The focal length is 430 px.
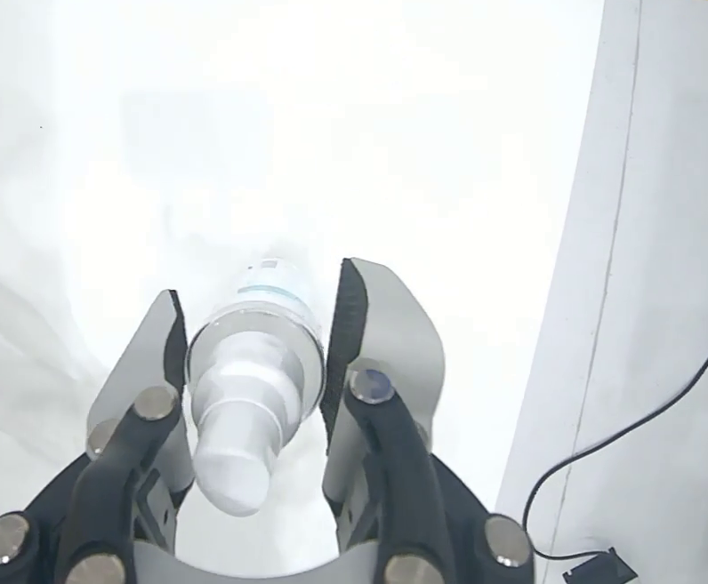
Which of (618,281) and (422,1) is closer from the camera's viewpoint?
(422,1)

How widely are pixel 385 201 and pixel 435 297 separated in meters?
0.053

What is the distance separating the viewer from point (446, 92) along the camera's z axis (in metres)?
0.202

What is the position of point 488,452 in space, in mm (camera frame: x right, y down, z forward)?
(68, 85, 243)

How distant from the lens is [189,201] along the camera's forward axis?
0.193 meters

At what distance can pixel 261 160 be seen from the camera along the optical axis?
0.195 metres

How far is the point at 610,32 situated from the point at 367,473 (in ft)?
3.275

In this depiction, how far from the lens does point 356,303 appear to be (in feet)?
0.361

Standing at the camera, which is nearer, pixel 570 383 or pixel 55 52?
pixel 55 52

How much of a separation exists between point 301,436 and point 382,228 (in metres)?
0.113

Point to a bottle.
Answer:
[252,351]

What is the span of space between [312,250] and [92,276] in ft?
0.354

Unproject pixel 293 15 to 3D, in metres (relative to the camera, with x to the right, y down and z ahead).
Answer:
(-0.026, -0.122, 0.183)

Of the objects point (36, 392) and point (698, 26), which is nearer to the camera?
point (36, 392)

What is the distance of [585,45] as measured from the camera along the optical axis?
0.209 m

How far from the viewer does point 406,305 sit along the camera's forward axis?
0.109 metres

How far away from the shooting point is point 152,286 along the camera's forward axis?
0.650 ft

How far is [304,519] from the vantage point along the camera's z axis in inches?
9.23
